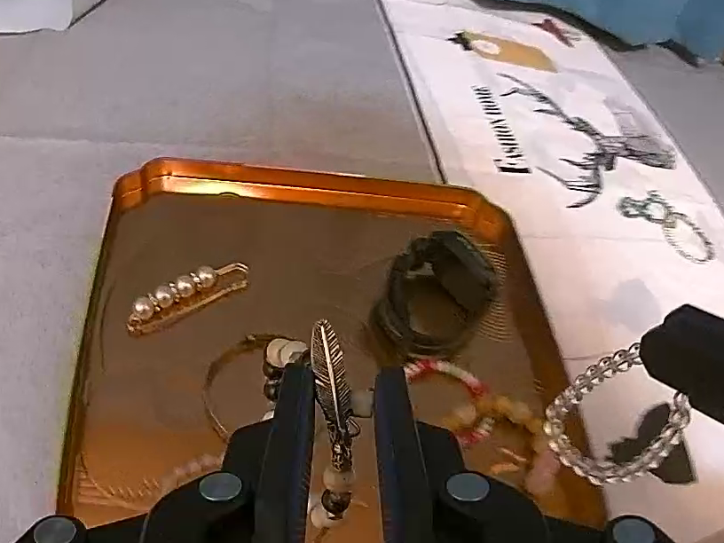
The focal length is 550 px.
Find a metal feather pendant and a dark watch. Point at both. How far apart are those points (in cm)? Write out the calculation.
Metal feather pendant: pixel (332, 383), depth: about 13.3 cm
Dark watch: pixel (438, 295), depth: about 30.4 cm
Offset across the image: about 5.6 cm
Depth offset = 30.4 - 13.3 = 17.1 cm
Distance = sqrt(offset across the image^2 + depth offset^2) = sqrt(5.6^2 + 17.1^2) = 18.0 cm
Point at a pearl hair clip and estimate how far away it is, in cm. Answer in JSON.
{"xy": [185, 295], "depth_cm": 28.0}
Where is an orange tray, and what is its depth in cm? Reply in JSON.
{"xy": [311, 184], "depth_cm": 34.8}
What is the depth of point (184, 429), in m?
0.237
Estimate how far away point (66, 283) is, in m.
0.273
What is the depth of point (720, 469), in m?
0.268
